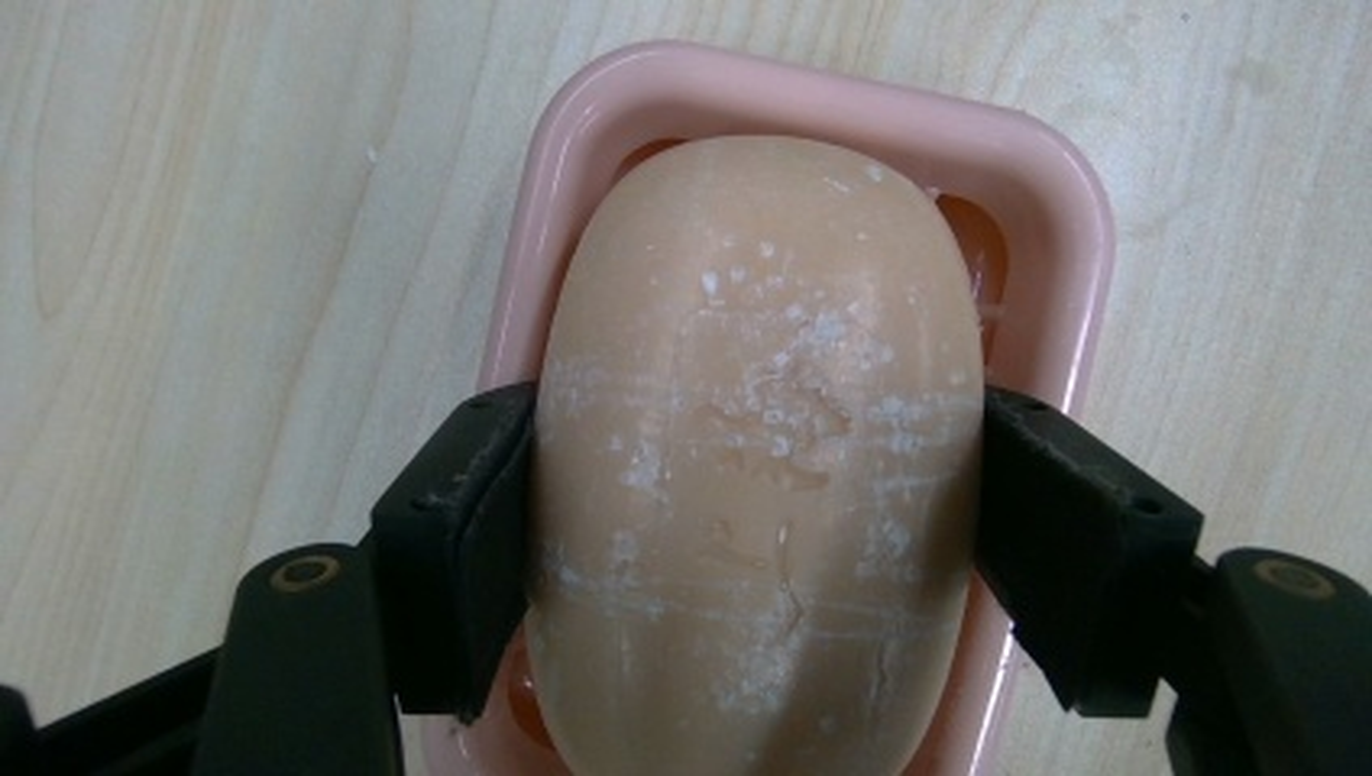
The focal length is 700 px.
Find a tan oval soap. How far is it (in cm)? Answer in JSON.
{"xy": [758, 396], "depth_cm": 7.3}
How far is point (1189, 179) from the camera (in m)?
0.13
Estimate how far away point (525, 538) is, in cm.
8.3
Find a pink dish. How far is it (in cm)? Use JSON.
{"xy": [664, 92], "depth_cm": 10.1}
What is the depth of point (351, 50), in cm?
13.2
